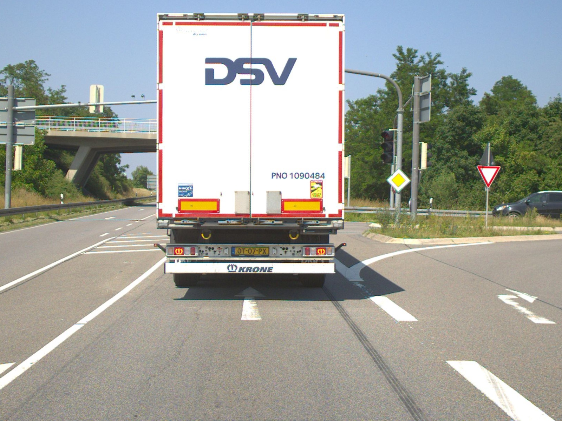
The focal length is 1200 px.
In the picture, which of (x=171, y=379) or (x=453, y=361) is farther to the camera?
(x=453, y=361)

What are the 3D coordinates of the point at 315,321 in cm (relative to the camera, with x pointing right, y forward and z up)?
(39, 1374, -126)

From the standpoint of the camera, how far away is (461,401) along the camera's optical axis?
8.68m

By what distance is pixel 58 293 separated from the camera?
1712 cm

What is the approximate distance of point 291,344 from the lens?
1177 centimetres

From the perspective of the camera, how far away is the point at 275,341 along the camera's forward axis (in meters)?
11.8

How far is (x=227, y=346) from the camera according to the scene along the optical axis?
11337 mm

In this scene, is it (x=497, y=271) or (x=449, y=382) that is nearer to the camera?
(x=449, y=382)

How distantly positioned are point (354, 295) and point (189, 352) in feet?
21.1

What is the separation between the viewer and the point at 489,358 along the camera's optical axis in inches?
429

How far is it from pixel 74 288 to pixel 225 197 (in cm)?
304

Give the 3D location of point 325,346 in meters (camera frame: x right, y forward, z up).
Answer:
(0.42, 11.54, -1.29)

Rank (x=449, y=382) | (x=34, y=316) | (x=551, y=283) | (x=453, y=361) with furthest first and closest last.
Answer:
(x=551, y=283)
(x=34, y=316)
(x=453, y=361)
(x=449, y=382)

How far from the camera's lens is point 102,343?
11462 millimetres

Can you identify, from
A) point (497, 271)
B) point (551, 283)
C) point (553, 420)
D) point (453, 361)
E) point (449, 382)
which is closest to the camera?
point (553, 420)

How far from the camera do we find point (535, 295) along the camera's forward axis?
17729 mm

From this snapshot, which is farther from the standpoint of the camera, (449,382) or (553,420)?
(449,382)

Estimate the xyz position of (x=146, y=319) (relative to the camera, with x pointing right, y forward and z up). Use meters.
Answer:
(-1.56, 13.87, -1.25)

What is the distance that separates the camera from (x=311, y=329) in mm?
12831

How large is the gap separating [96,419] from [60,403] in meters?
0.60

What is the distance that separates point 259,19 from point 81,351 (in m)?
6.71

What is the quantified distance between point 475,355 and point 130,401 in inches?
150

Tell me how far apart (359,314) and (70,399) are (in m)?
6.57
